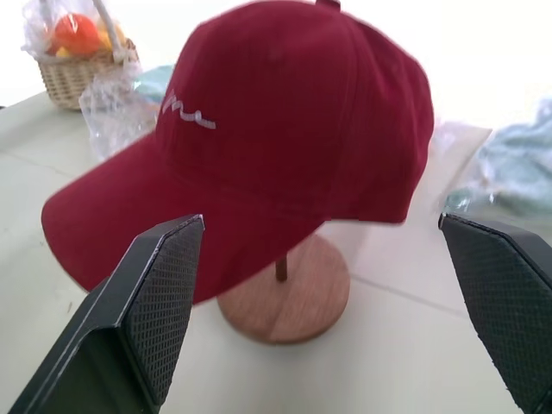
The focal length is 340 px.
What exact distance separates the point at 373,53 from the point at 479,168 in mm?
340

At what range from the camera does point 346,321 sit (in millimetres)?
317

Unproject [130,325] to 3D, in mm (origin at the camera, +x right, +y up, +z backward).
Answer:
(-25, -21, -59)

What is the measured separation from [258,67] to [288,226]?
80 millimetres

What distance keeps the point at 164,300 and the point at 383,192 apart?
13.6cm

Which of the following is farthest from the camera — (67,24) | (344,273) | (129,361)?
(67,24)

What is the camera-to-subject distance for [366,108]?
6.60 inches

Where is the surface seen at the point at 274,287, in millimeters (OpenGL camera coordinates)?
(1, -83, -338)

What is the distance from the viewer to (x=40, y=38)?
2.049ft

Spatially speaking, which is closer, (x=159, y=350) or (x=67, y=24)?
(x=159, y=350)

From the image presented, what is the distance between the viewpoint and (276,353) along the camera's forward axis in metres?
0.296

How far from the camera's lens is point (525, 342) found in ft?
0.221

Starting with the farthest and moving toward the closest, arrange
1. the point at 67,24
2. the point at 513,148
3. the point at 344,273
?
the point at 67,24 > the point at 513,148 > the point at 344,273

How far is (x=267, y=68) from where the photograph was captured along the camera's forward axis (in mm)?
166

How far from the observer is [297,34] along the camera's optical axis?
0.560 ft

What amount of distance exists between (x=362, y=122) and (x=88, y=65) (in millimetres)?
657

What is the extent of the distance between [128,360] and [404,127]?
0.523 feet

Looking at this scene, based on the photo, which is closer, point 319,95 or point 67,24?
point 319,95

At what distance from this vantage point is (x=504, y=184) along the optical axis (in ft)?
1.339

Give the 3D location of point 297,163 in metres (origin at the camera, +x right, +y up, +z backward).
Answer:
(0.012, 0.020, -0.168)

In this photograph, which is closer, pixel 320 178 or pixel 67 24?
pixel 320 178

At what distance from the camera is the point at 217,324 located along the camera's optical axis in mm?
321

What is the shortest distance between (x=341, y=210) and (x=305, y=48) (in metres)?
0.082
